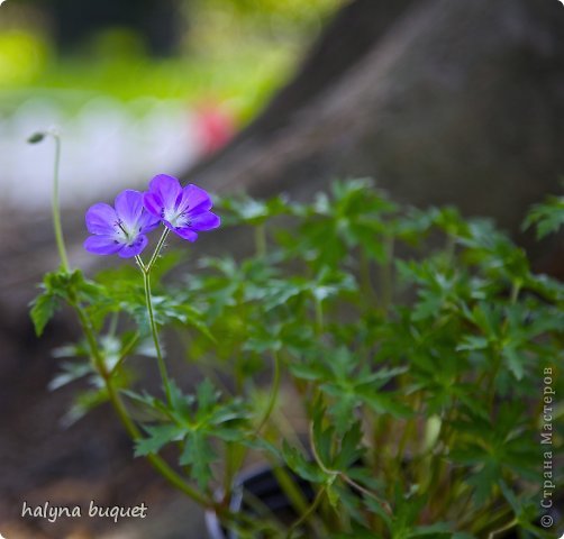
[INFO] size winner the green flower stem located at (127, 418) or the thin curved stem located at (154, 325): The green flower stem.
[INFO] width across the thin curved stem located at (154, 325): 2 mm.
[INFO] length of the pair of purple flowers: 57 mm.
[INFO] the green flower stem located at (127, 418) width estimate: 4 mm.
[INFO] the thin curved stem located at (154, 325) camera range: 566 mm.
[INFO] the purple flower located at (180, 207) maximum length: 34 mm.
